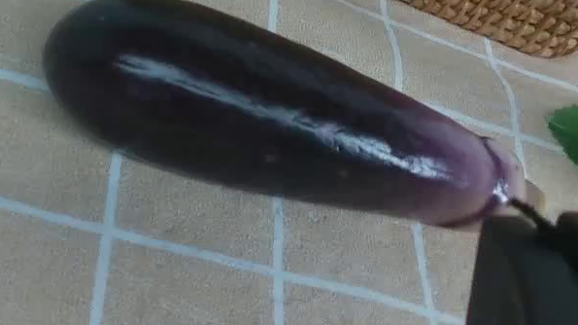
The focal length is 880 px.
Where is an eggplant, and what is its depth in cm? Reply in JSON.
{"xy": [208, 95], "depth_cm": 21.8}
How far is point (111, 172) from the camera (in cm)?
23.8
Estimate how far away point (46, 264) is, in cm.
21.2
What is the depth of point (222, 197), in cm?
24.9
